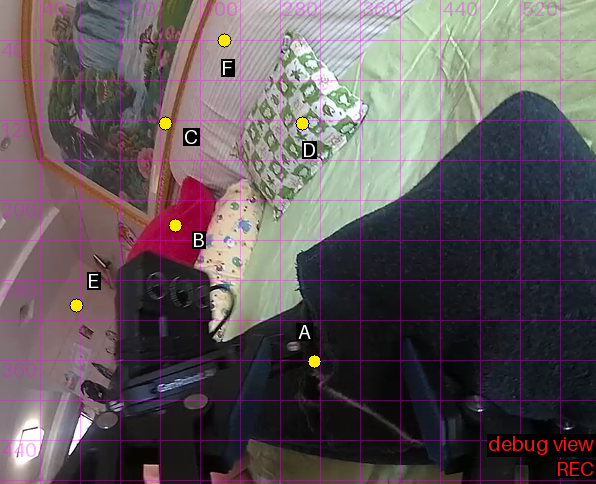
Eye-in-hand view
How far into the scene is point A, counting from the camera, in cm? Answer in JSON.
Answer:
{"answer_cm": 15.7}
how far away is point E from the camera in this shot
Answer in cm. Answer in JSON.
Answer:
{"answer_cm": 254.2}
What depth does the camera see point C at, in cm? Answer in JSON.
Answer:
{"answer_cm": 103.0}
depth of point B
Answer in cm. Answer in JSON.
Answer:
{"answer_cm": 79.7}
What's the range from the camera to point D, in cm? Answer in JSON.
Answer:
{"answer_cm": 54.0}
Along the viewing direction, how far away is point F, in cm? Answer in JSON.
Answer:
{"answer_cm": 53.4}
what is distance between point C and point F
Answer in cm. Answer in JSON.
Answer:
{"answer_cm": 59.9}
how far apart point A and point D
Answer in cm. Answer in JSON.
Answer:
{"answer_cm": 47.2}
